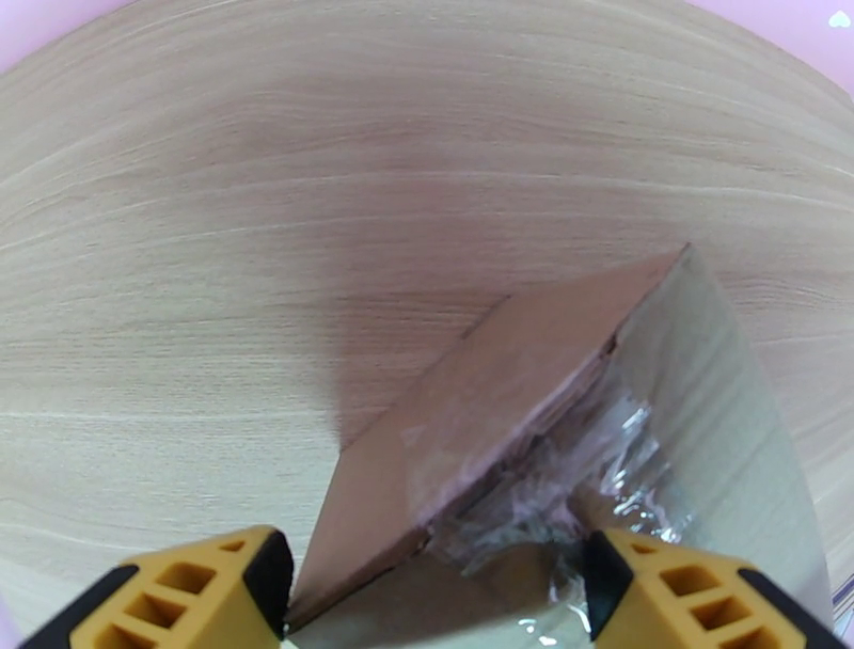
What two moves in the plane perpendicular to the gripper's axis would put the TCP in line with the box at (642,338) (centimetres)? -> 4.2 right and 4.3 up
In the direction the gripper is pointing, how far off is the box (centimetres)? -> 1.8
